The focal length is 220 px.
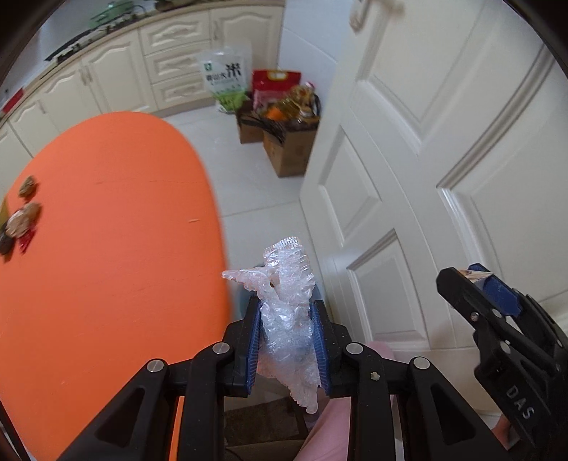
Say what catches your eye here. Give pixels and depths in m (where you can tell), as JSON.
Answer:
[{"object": "white panelled door", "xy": [445, 159], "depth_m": 0.255}, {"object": "crumpled clear plastic wrap", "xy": [289, 314]}, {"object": "orange table", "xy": [103, 249], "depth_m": 0.158}, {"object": "cream cabinets", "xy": [168, 70]}]

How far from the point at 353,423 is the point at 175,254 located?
16.6cm

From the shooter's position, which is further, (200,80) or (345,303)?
(200,80)

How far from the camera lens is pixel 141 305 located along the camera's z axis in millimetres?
142

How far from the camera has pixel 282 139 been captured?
35.23 inches

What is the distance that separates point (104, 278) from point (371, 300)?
59.6cm

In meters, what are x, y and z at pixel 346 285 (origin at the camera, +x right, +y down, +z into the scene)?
(0.202, 0.175, 0.685)

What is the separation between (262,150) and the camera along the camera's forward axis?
1190mm

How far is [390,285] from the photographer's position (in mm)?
465

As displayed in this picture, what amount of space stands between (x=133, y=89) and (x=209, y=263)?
1519 millimetres

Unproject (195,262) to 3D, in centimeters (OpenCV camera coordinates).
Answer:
(-6.9, 2.4, 16.5)

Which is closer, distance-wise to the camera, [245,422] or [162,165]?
[162,165]

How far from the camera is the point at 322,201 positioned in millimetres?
783

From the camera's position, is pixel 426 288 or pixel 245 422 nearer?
pixel 426 288

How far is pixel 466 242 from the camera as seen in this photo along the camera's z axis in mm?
242

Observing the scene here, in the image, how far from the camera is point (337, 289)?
77.2 centimetres

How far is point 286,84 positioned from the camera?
963 mm

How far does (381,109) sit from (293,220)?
69.1 cm
